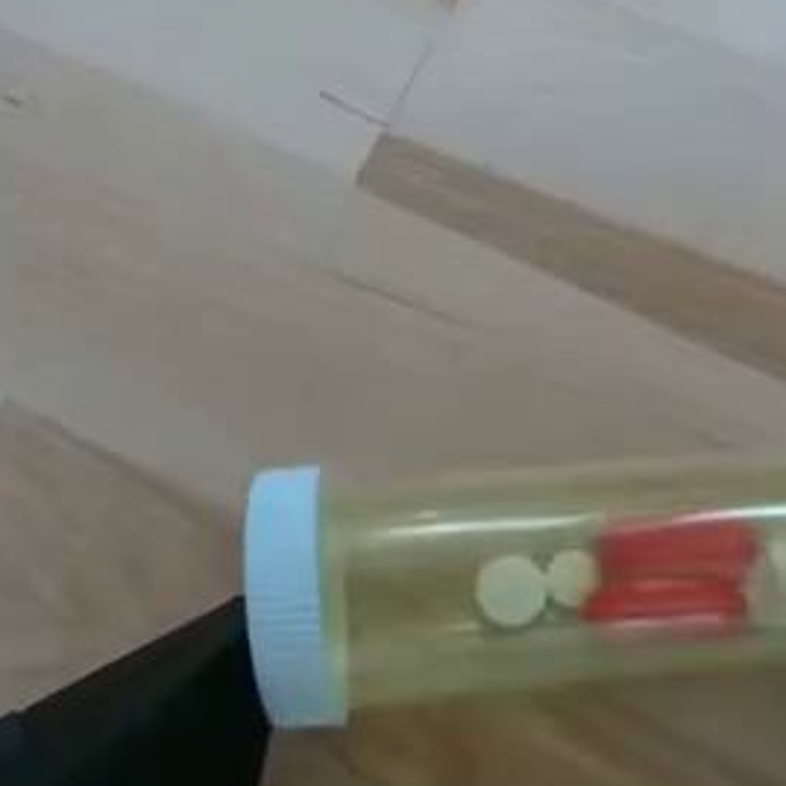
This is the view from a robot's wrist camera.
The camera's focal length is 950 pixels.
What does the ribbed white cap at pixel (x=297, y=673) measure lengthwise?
Estimated 2.6 centimeters.

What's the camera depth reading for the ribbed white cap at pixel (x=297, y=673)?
Estimated at 9.2 centimeters.

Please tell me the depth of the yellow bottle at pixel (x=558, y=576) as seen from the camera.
About 9.5 centimeters from the camera.

